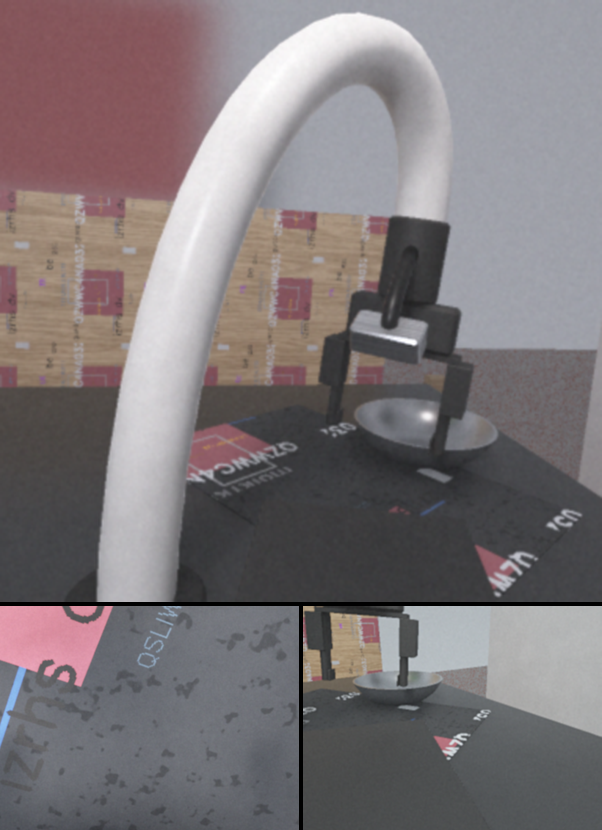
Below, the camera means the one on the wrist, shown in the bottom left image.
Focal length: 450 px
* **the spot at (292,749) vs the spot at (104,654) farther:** the spot at (292,749)
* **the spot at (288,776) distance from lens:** 21.8 cm
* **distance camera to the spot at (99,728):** 19.2 cm
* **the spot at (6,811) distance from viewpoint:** 20.8 cm
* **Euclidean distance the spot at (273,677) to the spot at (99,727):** 7.7 cm
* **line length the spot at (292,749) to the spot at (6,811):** 13.6 cm
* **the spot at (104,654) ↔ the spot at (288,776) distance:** 10.7 cm
